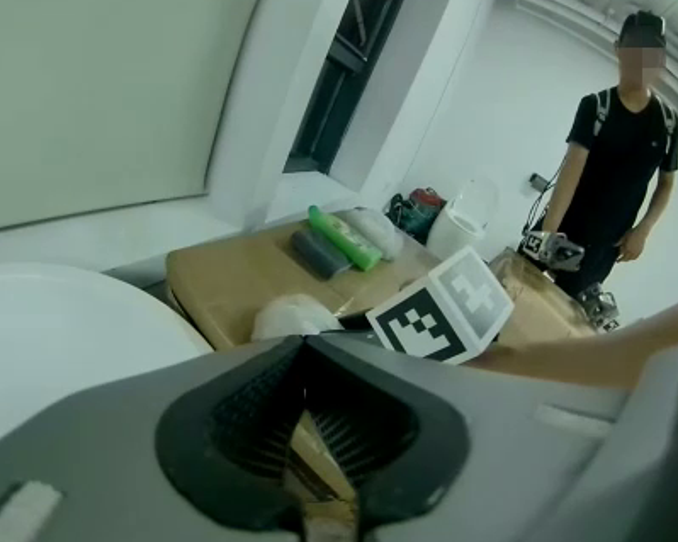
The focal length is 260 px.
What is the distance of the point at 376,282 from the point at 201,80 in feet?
2.143

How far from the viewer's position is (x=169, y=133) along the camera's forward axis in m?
0.488

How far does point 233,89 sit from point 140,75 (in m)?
0.255

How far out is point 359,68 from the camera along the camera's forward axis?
107.3 centimetres

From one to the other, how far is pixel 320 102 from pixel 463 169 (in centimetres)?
178.2

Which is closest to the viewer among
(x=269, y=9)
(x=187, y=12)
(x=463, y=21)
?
(x=187, y=12)

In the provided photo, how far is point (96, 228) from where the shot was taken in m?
0.448

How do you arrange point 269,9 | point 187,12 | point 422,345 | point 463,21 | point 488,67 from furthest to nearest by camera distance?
point 488,67 > point 463,21 > point 269,9 > point 187,12 > point 422,345

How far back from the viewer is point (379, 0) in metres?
0.863

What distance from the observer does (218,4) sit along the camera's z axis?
334 mm

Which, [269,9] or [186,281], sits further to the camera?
[269,9]

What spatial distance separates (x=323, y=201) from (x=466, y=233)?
141.7 centimetres

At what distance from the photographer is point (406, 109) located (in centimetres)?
120.5

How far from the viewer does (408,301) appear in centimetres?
18.4

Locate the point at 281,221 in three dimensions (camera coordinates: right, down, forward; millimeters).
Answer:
(-207, -174, 888)

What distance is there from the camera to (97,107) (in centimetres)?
31.1

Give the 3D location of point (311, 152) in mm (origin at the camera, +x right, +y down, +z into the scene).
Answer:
(-157, -716, 1426)

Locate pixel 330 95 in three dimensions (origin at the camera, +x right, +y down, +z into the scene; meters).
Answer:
(-0.029, -0.974, 1.219)

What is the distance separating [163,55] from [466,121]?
266.1 cm

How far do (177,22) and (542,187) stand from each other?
116.45 inches

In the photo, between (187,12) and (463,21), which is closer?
(187,12)

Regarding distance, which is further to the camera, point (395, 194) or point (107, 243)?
point (395, 194)

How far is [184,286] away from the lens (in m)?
0.353
